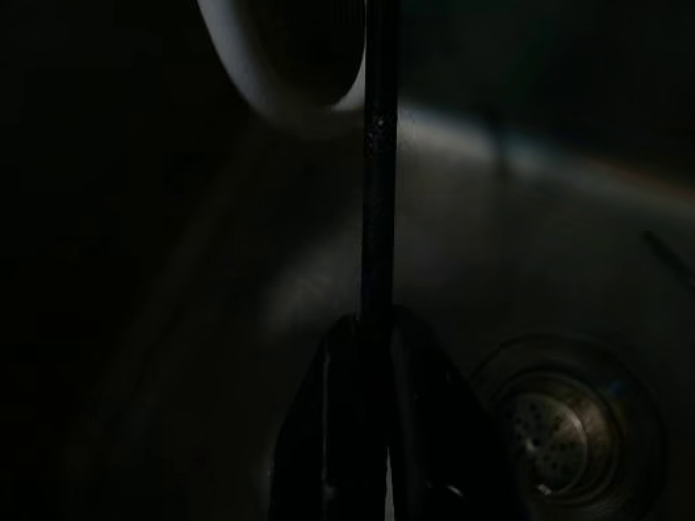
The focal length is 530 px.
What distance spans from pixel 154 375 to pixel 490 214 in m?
0.227

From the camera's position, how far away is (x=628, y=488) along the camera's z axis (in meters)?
0.281

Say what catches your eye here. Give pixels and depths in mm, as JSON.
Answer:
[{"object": "stick", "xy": [380, 139], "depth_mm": 94}]

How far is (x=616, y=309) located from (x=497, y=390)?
0.084 metres

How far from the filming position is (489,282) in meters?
0.323

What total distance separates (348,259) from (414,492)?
0.890 feet

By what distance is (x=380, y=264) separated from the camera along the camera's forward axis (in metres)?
0.097

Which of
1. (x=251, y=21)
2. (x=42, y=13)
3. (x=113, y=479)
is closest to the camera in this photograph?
(x=251, y=21)

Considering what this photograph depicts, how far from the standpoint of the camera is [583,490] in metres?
0.284

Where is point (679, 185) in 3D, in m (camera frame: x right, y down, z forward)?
(0.190, -0.043, 0.306)

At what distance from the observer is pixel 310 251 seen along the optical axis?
336 mm

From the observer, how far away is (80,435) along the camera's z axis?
0.971ft

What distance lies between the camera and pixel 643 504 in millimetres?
276

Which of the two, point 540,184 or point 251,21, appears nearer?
point 251,21

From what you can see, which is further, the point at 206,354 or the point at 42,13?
the point at 206,354

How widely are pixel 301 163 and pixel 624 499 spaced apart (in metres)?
0.265

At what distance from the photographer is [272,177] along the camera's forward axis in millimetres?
344

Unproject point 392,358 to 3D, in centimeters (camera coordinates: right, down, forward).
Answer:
(0.7, 1.6, 8.9)
